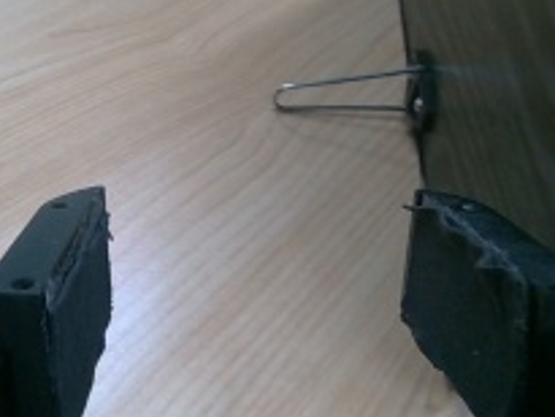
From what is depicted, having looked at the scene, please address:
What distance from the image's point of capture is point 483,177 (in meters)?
0.20

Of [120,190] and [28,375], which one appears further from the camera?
[120,190]

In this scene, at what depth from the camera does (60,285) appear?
7.6cm

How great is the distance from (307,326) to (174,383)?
0.06 m

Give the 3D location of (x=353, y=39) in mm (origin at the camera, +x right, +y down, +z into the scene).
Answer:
(40, -93, 335)

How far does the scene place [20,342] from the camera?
7.0 centimetres

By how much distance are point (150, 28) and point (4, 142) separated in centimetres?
10.2

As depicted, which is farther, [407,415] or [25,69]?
[25,69]

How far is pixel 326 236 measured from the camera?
246 mm

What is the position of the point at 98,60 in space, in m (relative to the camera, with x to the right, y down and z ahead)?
(-0.083, -0.068, 0.265)

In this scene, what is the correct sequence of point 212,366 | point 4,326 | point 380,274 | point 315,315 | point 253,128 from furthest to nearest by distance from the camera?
1. point 253,128
2. point 380,274
3. point 315,315
4. point 212,366
5. point 4,326

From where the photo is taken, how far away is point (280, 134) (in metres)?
0.27

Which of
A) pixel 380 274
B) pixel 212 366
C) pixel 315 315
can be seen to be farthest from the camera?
pixel 380 274

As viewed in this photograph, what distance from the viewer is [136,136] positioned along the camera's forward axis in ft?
0.81

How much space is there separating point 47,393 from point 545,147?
13.3cm

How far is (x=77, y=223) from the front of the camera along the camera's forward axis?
90 millimetres

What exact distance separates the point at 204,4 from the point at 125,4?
0.140ft

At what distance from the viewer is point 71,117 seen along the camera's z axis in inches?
9.48

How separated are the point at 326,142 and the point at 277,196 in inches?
1.75

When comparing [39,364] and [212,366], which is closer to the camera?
[39,364]

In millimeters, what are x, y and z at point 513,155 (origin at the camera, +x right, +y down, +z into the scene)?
(67, -15, 181)

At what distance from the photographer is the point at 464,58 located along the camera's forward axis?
0.772ft

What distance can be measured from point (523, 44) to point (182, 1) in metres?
0.19
